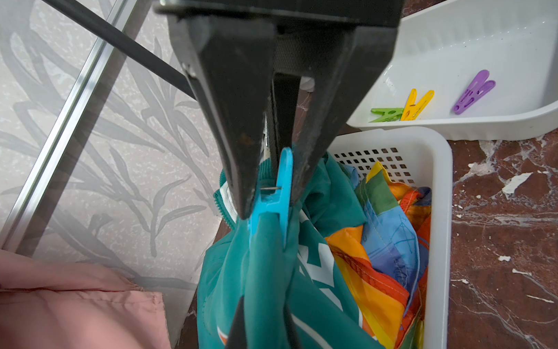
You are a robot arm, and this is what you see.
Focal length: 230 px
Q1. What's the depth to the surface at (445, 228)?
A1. 18.6 cm.

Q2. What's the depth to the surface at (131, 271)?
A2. 54.7 cm.

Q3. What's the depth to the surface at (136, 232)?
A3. 55.0 cm.

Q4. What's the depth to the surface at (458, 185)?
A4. 28.2 cm.

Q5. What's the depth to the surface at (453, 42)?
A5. 34.1 cm.

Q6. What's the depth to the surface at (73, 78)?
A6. 45.9 cm.

